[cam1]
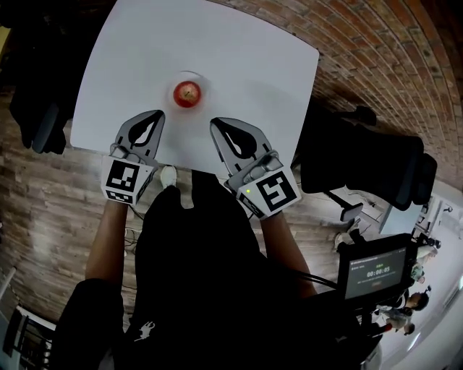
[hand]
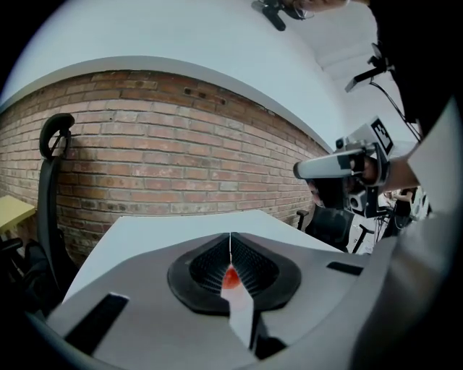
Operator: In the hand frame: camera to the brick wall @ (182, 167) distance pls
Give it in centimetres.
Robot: 46.5
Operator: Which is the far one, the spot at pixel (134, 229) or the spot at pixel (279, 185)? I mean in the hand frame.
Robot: spot at pixel (279, 185)
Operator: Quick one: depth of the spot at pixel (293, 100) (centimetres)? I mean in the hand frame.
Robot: 58.0
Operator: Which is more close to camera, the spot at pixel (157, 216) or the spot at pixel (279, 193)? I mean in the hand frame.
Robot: spot at pixel (157, 216)
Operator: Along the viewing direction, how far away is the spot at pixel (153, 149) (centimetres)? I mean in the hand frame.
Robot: 39.3
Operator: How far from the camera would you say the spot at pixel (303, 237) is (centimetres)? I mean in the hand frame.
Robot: 40.3
